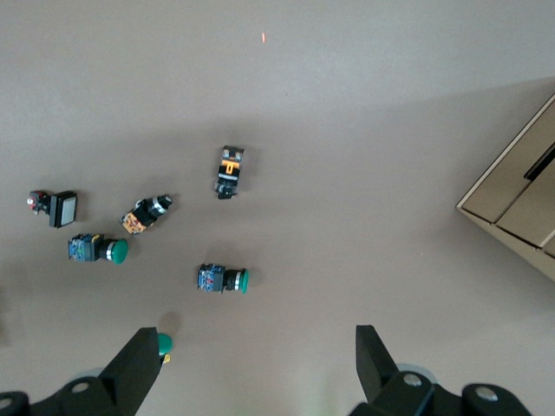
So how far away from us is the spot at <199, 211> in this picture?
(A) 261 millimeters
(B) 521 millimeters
(B)
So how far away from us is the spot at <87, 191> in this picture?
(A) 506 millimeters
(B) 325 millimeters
(A)
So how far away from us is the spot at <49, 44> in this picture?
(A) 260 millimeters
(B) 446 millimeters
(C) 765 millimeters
(B)
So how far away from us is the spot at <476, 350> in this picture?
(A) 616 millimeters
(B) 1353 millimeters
(A)
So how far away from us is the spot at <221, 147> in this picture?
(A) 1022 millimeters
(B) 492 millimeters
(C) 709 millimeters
(B)
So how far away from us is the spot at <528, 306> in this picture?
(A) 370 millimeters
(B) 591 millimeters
(B)
